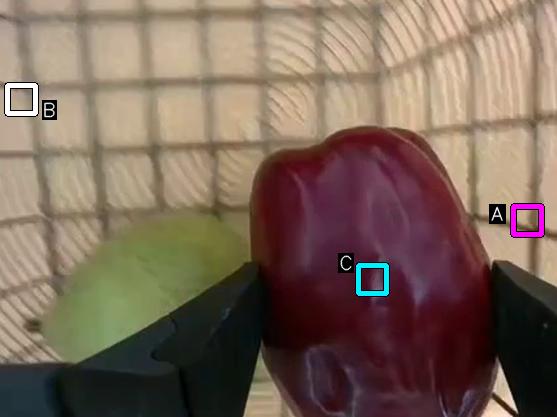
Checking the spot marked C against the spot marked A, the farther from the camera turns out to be the spot marked A.
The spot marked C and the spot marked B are 7 inches apart.
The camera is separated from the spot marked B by 8 inches.
